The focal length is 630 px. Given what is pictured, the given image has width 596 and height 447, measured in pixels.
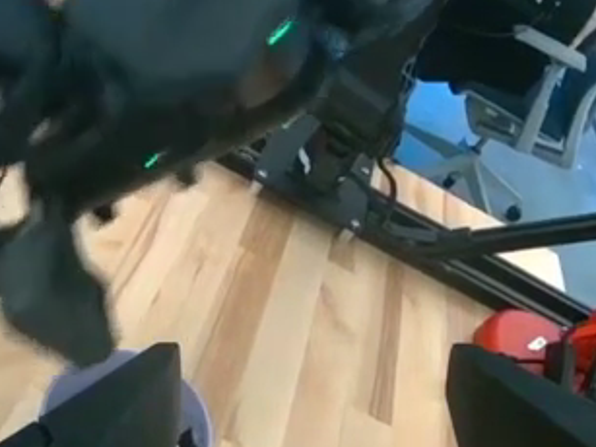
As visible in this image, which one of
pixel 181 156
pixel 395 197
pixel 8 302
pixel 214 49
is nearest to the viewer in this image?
pixel 214 49

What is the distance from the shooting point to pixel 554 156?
211.4 cm

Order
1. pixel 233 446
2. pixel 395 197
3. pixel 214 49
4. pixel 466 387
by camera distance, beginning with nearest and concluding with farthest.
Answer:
pixel 466 387
pixel 214 49
pixel 233 446
pixel 395 197

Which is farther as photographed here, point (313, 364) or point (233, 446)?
point (313, 364)

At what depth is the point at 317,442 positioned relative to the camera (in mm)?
466

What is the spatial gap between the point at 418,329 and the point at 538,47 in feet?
4.752

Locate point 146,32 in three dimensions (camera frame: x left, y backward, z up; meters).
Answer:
(0.043, -0.179, 0.054)

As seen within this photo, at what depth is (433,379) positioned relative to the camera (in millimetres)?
572

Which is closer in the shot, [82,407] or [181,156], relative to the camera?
[82,407]

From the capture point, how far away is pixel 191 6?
6.95 inches

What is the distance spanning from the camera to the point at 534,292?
0.726m

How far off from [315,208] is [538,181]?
8.862 feet

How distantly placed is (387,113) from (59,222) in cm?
42.5

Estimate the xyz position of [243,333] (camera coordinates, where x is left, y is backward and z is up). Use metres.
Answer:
(0.045, -0.506, -0.089)

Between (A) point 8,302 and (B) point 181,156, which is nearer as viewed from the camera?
(A) point 8,302

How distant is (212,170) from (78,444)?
0.580 meters

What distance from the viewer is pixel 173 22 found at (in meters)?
0.177

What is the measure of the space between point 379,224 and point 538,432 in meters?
0.593

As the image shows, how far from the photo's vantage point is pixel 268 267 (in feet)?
1.886

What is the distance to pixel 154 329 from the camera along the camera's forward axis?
0.467 m

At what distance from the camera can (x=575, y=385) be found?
1.901ft

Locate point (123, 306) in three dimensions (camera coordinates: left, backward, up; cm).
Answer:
(13.3, -46.9, -6.3)

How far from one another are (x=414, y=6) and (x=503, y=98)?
1875mm
